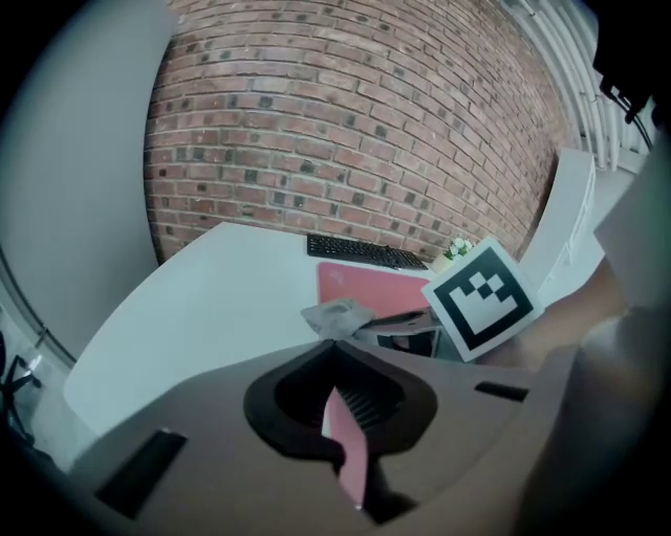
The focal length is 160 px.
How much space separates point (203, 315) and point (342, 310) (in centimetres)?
21.0

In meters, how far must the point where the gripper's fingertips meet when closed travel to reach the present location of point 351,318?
0.084

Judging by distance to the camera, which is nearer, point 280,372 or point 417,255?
point 280,372

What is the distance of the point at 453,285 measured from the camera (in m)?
0.094

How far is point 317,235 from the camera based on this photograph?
0.513 m

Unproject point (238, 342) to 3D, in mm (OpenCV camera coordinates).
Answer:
(-128, 106, 182)

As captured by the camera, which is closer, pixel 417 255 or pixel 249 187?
pixel 249 187

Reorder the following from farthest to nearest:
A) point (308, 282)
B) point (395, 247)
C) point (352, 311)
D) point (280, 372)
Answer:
point (395, 247) > point (308, 282) > point (352, 311) > point (280, 372)

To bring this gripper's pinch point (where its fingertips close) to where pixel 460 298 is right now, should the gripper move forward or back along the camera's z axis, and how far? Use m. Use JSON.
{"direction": "back", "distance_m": 0.021}

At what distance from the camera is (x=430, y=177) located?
0.491 meters

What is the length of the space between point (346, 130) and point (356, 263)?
41.1 cm

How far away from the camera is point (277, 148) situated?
1.300 feet

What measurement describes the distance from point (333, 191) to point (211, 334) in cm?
49.3

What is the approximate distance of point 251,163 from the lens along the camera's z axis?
0.408 m

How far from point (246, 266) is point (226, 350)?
0.194 metres

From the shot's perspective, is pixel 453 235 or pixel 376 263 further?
pixel 453 235

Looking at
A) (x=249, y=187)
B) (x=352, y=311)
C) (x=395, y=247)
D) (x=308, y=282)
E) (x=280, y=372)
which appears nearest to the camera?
(x=280, y=372)

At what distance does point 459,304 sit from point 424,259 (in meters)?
0.694

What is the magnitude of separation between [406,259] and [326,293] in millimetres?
374

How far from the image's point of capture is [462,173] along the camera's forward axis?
1.588 ft

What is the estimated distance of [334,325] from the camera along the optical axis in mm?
195

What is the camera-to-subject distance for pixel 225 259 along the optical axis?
1.054 ft

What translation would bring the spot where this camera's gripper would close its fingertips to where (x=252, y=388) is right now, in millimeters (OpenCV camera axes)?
(-41, -3, -60)

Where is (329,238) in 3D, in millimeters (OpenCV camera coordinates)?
(-11, -88, 519)

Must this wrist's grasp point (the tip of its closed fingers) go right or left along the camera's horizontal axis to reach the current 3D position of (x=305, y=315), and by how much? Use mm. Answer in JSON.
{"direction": "left", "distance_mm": 52}

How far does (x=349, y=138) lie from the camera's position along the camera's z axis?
40.6 centimetres

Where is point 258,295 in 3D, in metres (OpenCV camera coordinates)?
(-0.133, 0.056, 0.264)
